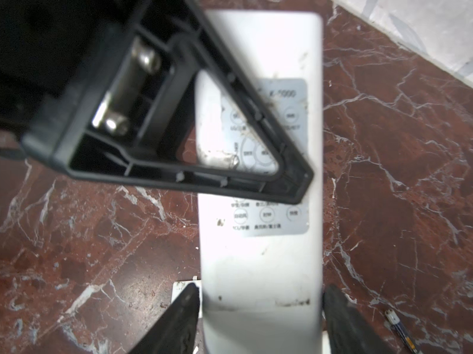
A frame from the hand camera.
Query: Tell me if the marble at pixel (435, 230) is further right than the fingers. Return a boolean.
Result: true
Query: Question for the scene: gripper goes 6 cm ahead in its facing direction — is the marble at pixel (435, 230) still beyond it? Return a boolean.
Result: true
